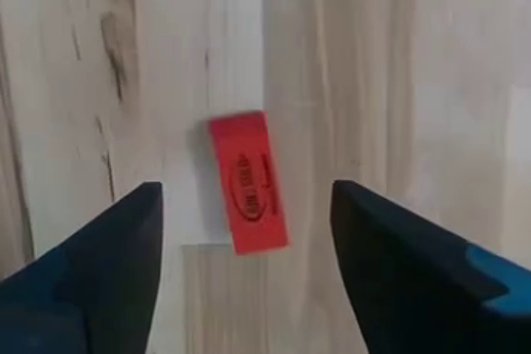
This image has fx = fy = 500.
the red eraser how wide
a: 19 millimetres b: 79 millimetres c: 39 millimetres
a
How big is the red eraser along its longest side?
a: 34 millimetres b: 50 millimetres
b
